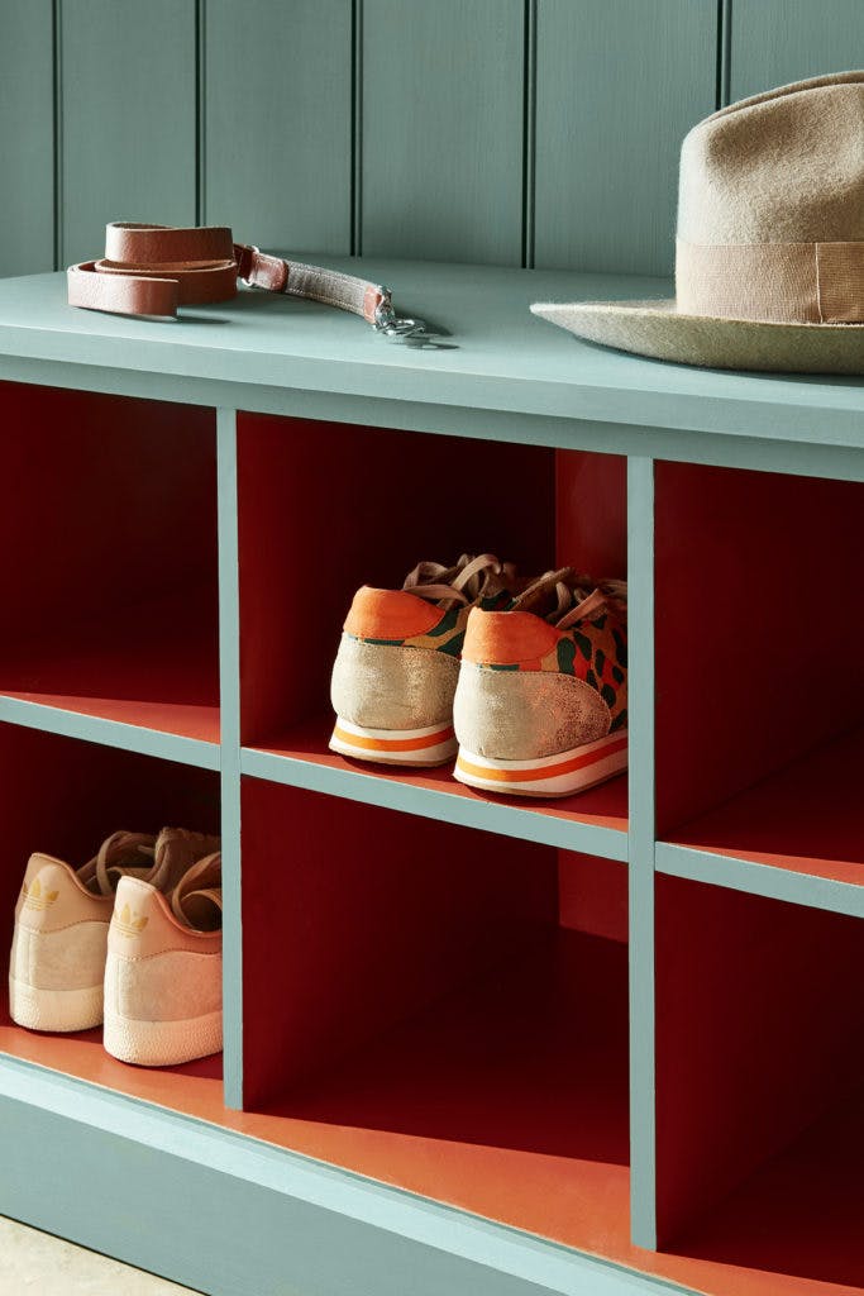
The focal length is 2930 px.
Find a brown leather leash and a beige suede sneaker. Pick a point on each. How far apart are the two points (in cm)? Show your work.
Brown leather leash: at (214, 276), depth: about 177.0 cm
Beige suede sneaker: at (166, 970), depth: about 176.8 cm
Offset across the image: about 42.0 cm
Depth offset = 177.0 - 176.8 = 0.2 cm
Total distance = sqrt(offset across the image^2 + depth offset^2) = sqrt(42.0^2 + 0.2^2) = 42.0 cm
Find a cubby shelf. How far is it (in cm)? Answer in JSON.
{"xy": [443, 795], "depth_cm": 158.3}
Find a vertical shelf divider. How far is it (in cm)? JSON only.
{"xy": [640, 839], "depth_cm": 152.0}
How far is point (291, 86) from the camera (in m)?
1.995
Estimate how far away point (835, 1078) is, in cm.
174.9
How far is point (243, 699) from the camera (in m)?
1.655
